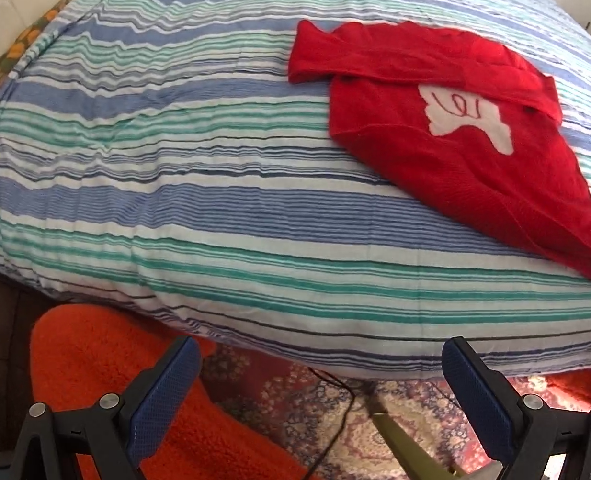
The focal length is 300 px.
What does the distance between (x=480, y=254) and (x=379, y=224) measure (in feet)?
0.310

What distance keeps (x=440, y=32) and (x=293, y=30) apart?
250mm

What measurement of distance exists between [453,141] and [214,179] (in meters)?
0.255

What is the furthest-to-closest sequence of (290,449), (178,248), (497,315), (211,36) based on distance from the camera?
(290,449) → (211,36) → (178,248) → (497,315)

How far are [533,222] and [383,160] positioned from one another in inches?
6.43

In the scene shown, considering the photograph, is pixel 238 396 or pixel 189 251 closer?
pixel 189 251

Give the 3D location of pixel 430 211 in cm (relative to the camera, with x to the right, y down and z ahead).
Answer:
(11.9, -2.6, 24.4)

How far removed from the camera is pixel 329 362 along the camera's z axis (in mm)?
218

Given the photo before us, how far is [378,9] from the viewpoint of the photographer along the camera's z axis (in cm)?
44.0

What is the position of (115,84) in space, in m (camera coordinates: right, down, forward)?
(-0.324, -0.277, 0.402)

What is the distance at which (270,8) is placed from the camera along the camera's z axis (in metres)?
0.462

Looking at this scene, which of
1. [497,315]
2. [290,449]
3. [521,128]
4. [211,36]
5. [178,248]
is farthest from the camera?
[290,449]

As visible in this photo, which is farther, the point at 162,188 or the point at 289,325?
the point at 162,188

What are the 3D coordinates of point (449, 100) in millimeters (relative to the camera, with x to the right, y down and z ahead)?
(192, -182, 309)

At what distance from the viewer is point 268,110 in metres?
0.328

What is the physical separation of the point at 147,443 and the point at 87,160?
1.342 feet

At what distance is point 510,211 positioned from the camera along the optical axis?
22.4cm

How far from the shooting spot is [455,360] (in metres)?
0.090

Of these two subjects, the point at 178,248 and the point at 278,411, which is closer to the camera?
the point at 178,248

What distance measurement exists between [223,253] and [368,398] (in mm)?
530

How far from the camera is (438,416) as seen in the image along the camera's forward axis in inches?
21.06

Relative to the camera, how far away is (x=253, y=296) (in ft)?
0.733

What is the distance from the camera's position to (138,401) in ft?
0.226
